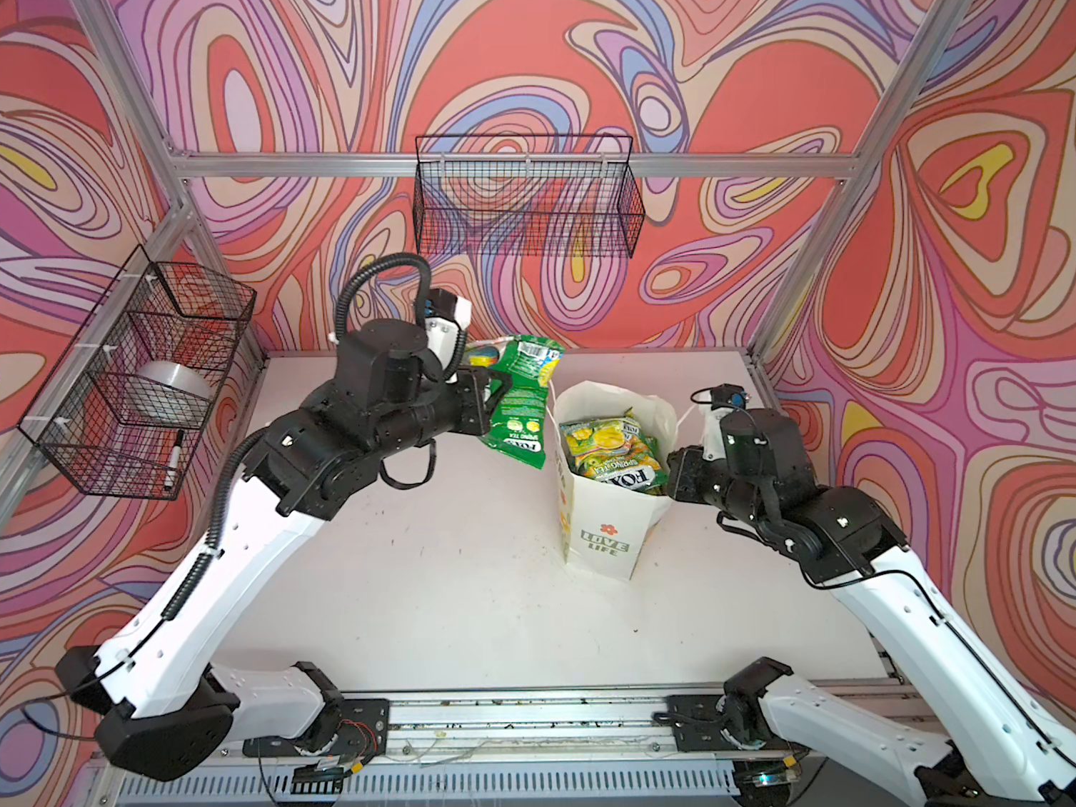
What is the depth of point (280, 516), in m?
0.392
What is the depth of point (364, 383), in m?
0.411
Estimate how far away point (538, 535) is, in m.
0.945
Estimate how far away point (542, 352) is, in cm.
60.2
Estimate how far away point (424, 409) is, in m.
0.491
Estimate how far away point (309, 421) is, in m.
0.427
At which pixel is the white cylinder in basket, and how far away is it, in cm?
(164, 385), 70.2 cm
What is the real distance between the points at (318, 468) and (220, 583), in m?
0.109
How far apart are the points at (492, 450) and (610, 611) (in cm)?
41.8
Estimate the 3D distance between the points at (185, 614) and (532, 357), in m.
0.407
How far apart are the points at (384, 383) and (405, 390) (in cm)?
2.0
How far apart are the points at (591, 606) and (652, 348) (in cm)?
66.9
